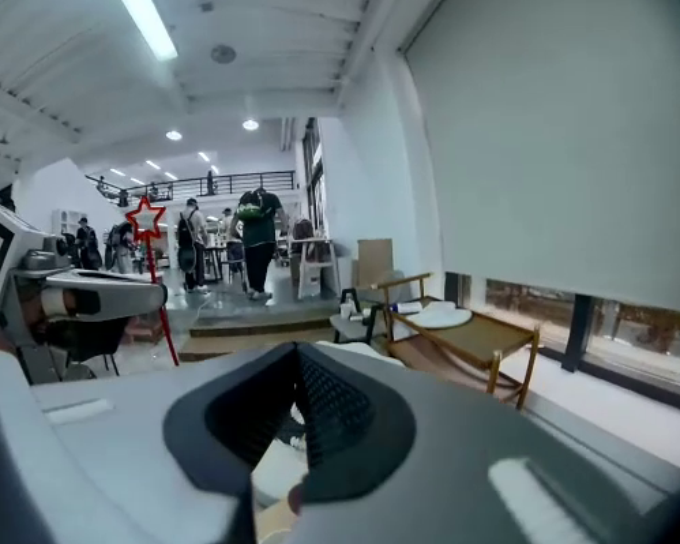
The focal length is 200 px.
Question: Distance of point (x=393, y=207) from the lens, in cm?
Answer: 160

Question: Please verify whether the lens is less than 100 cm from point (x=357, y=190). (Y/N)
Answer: N.

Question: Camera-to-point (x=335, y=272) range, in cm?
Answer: 255

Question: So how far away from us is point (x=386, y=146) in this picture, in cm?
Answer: 150

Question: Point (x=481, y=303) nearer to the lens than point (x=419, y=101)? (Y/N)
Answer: N.

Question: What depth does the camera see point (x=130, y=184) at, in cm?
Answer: 300

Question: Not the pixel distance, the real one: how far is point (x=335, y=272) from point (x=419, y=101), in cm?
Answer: 194

